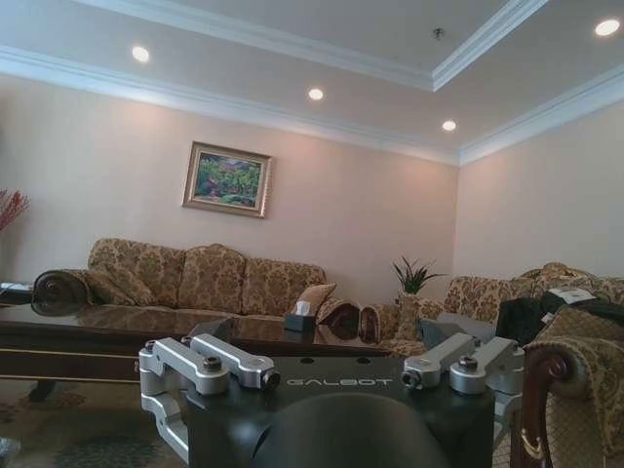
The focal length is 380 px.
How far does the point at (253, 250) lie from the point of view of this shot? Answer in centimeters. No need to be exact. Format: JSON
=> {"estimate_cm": 365}
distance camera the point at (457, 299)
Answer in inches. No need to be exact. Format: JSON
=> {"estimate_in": 108}
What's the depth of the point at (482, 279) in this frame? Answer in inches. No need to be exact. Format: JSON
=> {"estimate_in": 103}
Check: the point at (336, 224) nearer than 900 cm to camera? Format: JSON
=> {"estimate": true}
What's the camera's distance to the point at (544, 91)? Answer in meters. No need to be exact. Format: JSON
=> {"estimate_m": 3.03}
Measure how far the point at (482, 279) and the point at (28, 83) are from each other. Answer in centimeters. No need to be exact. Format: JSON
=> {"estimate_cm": 403}
